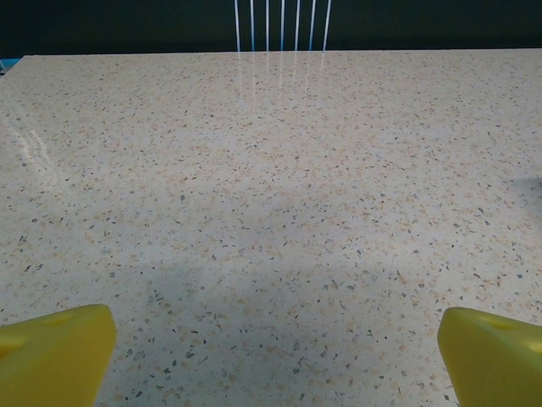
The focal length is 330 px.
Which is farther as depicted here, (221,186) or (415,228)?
(221,186)

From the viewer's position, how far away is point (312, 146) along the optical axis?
0.278 metres

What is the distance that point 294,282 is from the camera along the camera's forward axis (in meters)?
0.192

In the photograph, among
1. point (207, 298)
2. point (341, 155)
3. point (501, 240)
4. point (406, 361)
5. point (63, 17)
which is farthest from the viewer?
point (63, 17)

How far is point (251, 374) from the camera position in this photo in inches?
6.23

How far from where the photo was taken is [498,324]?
0.252 ft

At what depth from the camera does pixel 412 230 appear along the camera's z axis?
218 millimetres

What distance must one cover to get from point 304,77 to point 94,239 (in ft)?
0.874

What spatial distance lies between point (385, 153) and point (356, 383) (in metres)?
0.182

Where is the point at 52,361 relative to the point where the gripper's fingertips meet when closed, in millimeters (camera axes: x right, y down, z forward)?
(-48, 0, -23)

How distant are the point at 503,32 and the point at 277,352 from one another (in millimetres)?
502

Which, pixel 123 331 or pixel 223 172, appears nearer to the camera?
pixel 123 331

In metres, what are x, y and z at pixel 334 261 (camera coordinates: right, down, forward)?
(0.039, 0.036, 0.202)

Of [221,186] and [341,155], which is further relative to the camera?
[341,155]

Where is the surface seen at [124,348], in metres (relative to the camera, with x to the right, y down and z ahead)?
(-0.074, 0.074, 0.166)

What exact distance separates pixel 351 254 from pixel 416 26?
1.186ft

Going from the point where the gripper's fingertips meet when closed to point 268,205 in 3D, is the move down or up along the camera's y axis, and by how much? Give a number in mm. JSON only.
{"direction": "up", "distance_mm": 32}

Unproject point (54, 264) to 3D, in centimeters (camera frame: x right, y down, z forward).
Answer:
(-13.2, 3.8, 19.9)

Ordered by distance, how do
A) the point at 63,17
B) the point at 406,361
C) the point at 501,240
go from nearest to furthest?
the point at 406,361 → the point at 501,240 → the point at 63,17

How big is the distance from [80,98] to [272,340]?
1.005 feet

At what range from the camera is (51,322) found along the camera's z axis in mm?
79

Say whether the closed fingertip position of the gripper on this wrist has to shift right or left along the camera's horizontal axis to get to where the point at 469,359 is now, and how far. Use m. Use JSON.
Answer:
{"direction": "right", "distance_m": 0.047}

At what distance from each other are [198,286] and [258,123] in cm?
16.7

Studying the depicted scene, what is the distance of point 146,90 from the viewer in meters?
0.341

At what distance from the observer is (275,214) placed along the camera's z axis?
0.226 metres

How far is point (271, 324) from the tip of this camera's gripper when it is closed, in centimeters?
8.7

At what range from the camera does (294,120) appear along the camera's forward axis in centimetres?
30.3
